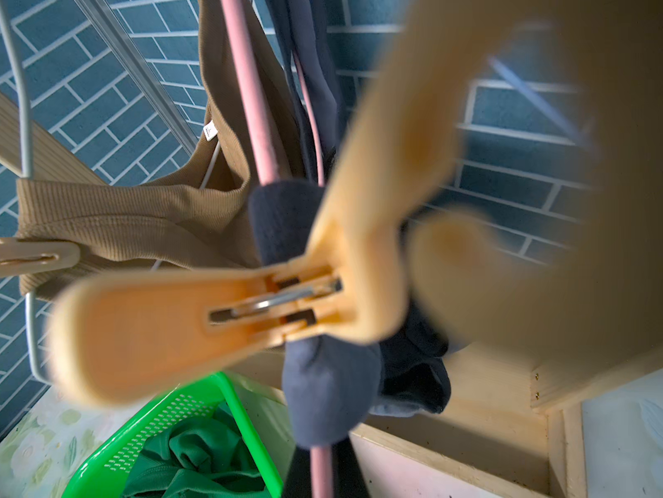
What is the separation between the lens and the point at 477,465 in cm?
33.8

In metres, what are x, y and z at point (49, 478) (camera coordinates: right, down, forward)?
(-0.490, 0.369, 0.445)

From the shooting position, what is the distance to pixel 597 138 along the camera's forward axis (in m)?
0.24

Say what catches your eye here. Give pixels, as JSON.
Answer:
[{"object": "tan clothespin", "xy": [181, 318]}]

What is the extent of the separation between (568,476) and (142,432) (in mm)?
508

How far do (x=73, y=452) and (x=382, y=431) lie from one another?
1.805ft

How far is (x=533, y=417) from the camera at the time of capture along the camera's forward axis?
35.3cm

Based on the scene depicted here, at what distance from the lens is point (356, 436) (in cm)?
38.5

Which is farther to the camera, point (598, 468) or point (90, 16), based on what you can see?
point (90, 16)

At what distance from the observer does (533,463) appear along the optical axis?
33.0 centimetres

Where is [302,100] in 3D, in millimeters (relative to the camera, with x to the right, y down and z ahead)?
(-21, -99, 203)

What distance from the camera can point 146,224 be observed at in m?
0.17

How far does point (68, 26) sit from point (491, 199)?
71.5 cm

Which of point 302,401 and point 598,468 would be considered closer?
point 302,401

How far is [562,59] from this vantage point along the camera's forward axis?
217 millimetres

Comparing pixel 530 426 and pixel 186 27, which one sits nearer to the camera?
pixel 530 426

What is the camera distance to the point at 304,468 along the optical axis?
6.6 cm

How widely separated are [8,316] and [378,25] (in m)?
0.78
